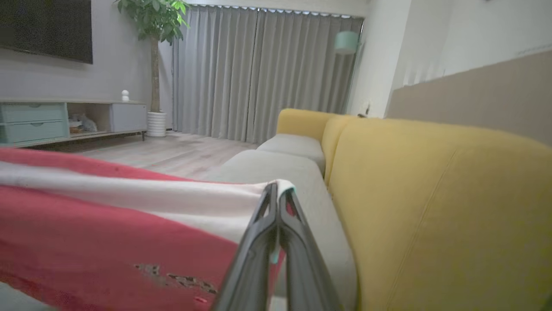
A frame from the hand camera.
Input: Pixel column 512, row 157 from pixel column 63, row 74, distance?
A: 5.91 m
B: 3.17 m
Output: B
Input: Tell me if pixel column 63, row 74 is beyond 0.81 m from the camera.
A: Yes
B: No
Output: A
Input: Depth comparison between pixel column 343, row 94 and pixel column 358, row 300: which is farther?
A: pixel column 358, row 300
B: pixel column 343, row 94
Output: B
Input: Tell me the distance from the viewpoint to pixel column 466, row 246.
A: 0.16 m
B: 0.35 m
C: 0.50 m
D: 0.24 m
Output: B
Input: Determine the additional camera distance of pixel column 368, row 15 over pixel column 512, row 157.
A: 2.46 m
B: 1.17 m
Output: A
